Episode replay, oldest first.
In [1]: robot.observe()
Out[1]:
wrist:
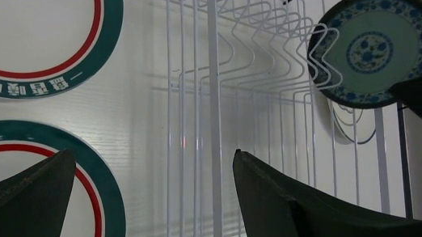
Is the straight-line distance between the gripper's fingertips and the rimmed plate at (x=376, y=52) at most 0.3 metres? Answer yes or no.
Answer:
No
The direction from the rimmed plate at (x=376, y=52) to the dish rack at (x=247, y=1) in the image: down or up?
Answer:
up
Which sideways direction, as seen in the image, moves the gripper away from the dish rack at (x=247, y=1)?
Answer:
left
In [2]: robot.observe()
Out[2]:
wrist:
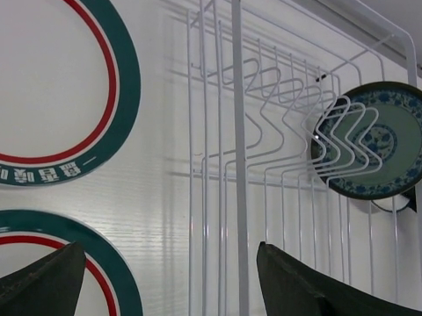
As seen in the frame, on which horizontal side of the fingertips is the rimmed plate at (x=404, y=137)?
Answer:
right
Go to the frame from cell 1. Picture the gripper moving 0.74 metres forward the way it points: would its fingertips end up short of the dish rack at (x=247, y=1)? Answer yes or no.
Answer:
No
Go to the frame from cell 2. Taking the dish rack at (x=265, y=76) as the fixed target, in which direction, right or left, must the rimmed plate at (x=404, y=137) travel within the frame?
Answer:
left
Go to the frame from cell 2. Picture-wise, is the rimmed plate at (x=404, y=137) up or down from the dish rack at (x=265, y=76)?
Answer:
down
